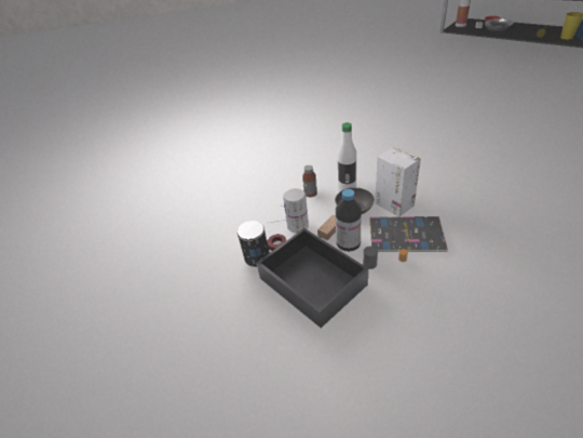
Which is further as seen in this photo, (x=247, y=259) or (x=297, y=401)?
(x=247, y=259)

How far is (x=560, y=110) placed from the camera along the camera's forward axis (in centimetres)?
152.0

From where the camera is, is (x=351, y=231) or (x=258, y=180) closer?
(x=351, y=231)

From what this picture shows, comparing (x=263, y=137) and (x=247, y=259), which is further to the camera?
(x=263, y=137)

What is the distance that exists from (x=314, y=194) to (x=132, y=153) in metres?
0.83

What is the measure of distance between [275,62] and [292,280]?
5.251 feet

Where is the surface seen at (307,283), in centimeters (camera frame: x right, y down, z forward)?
(4.0, 16.7, 100.8)

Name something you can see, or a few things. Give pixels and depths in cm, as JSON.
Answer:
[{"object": "book", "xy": [407, 234], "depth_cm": 109.6}, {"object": "bin", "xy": [313, 276], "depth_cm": 102.4}, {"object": "bottle", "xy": [309, 181], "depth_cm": 123.5}, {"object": "can", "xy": [296, 210], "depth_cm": 109.5}]

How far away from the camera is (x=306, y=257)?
107.6 centimetres

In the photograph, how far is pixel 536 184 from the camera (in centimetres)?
121.2

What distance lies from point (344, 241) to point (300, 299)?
23.2cm

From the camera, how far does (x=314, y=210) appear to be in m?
1.23

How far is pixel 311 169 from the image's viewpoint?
121.8 centimetres

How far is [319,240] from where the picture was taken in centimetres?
104.0

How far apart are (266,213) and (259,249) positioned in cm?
23.1

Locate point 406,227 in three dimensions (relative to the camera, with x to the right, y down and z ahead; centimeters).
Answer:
(32.7, 2.5, 111.5)

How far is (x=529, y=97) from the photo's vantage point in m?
1.62

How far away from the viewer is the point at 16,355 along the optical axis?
93.8 centimetres
